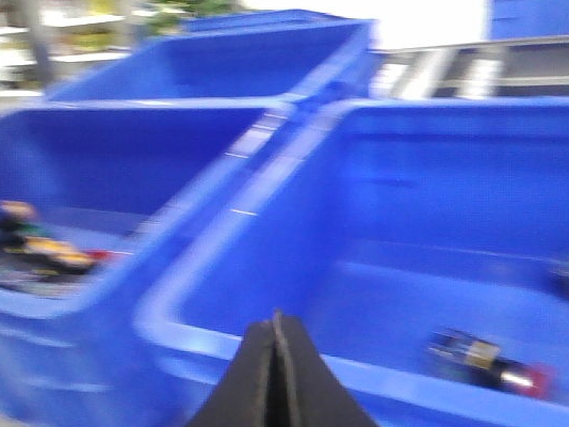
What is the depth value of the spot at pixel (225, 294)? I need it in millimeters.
around 342 mm

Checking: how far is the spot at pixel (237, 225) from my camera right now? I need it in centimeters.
around 35.5 cm

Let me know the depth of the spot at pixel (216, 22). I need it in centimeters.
around 114.7 cm

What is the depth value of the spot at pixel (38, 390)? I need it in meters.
around 0.373 m

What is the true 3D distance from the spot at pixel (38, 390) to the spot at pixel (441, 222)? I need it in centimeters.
around 38.4 cm

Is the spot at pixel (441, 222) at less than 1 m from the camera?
yes

